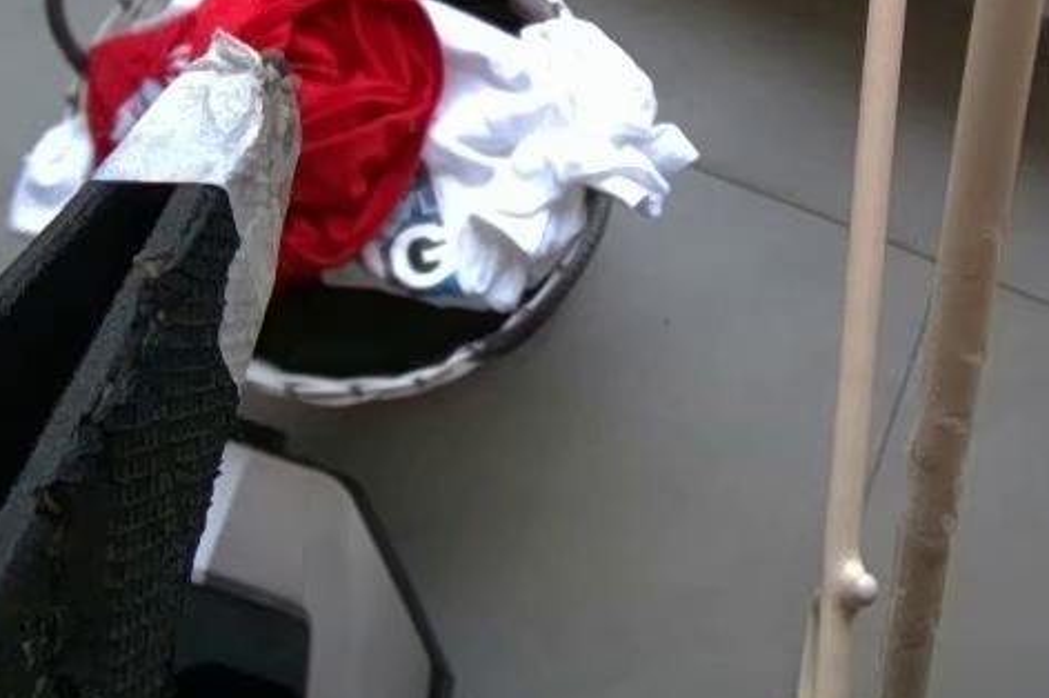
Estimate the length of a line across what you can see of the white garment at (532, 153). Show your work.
Physical size ≈ 18.3 cm
Opposite edges: (425, 152), (696, 156)
Apparent size = √((696 - 425)² + (156 - 152)²) = 271 px
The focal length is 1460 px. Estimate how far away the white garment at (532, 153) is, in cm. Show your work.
Distance from the camera = focal length × physical size / apparent size = 1460 × 18.3 / 271 = 98.6 cm
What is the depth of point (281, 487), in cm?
103.2
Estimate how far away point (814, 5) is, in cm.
137.6
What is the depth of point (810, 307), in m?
1.297
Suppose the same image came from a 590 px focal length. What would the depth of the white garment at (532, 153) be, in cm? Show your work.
Distance from the camera = focal length × physical size / apparent size = 590 × 18.3 / 271 = 39.8 cm
